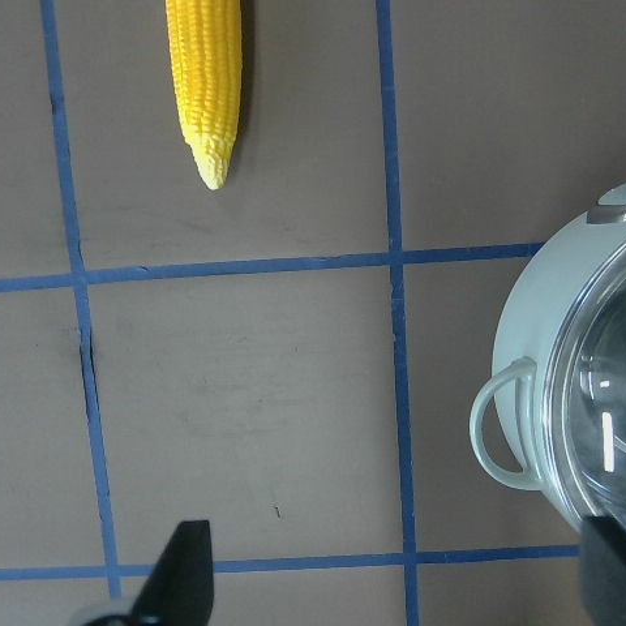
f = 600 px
(1) Suppose you drive the end effector forward by 100 mm. Would you still come up short of the pot at pixel (x=526, y=377)? Answer yes or no.
Solution: Yes
(2) How far apart are the jaw tips and the corn at pixel (x=209, y=80)?
Solution: Approximately 331 mm
(3) In which lateral direction, left or right, does the pot at pixel (x=526, y=377) sit relative to the gripper?
Solution: Right
(4) Please tell me how far I should go up or down in the gripper's frame to center on the pot at pixel (x=526, y=377).
Solution: 5 mm up
